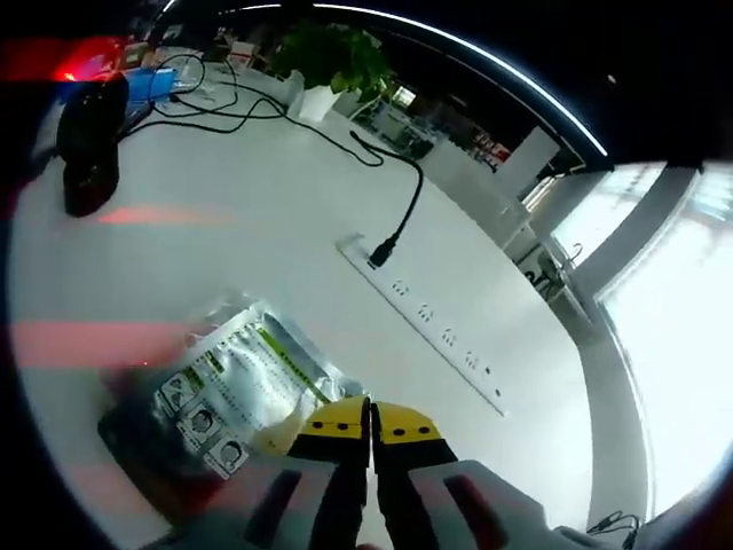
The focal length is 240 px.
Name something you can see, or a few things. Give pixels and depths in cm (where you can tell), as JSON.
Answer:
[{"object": "black upright barcode scanner", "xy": [86, 139]}, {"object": "white table", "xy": [229, 229], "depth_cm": 19.6}, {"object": "worktop", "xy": [263, 218], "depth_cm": 23.1}]

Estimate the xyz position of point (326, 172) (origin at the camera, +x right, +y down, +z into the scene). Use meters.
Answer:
(-0.091, -0.187, 0.379)

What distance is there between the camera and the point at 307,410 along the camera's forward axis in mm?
125

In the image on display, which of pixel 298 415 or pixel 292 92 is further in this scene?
pixel 292 92

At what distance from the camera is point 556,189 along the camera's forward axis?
3619 millimetres

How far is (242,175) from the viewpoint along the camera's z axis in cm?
25.4

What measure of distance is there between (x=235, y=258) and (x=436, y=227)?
395 mm

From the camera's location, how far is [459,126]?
3.826 m

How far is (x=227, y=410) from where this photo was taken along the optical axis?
0.326 ft

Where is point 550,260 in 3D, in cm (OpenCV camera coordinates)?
(136.3, -17.1, 159.7)

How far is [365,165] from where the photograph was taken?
0.505m

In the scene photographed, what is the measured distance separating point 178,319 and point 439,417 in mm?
230

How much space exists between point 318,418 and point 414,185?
1.995 ft

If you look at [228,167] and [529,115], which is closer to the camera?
[228,167]

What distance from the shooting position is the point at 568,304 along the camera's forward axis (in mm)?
1071

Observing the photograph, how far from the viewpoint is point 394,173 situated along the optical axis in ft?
1.879

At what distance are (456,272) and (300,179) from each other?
292 millimetres

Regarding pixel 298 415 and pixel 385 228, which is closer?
pixel 298 415
